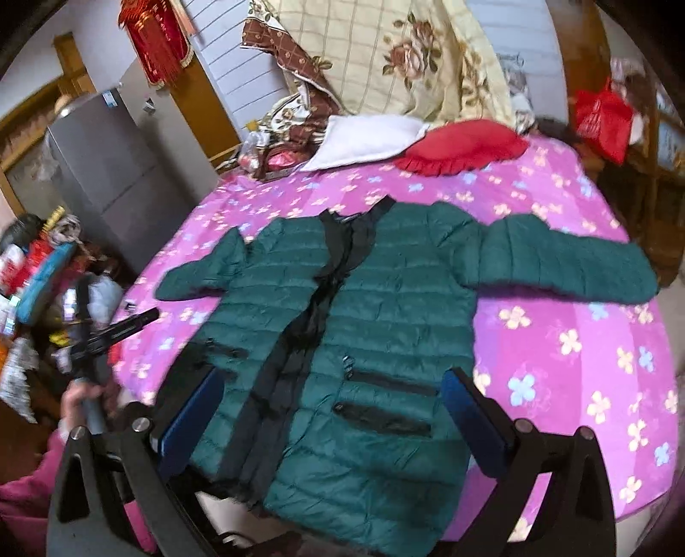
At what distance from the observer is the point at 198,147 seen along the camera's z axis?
4.637 feet

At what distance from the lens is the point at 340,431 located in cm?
25.5

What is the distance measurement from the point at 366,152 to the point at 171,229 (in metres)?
1.394

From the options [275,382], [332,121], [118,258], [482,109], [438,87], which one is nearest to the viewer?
[275,382]

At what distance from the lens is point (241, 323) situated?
1.400ft

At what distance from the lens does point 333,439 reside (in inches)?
9.86

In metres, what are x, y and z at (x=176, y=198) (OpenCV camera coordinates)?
(-1.053, -0.644, 1.485)

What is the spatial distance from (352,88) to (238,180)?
65.9 centimetres

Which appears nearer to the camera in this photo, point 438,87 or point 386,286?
point 386,286

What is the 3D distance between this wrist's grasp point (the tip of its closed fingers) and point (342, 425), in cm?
16.8

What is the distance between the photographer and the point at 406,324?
0.324 metres

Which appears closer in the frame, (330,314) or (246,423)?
(246,423)

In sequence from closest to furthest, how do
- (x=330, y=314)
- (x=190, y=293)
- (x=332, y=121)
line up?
(x=330, y=314) → (x=190, y=293) → (x=332, y=121)

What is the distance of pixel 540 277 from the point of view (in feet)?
0.858

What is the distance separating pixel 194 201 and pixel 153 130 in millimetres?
720

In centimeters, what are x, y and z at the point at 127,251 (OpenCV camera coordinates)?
(-117.5, -23.9, 117.0)

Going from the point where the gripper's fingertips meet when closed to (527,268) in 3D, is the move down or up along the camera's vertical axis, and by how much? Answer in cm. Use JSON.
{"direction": "up", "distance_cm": 6.8}

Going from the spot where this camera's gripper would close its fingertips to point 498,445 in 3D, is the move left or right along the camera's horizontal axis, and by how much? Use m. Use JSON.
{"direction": "right", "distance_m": 0.051}

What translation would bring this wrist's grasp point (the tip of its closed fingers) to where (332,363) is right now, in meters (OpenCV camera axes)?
(0.002, 0.051, 0.189)

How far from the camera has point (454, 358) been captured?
266 millimetres

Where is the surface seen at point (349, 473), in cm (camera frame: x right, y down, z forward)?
(2.0, 18.1, 21.9)

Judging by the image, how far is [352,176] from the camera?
74.3 cm

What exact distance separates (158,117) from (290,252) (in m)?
1.833

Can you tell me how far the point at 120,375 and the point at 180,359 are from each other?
0.329 metres

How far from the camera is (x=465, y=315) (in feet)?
0.987

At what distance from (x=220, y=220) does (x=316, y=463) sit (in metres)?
0.873

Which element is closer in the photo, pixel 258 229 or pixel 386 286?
pixel 386 286
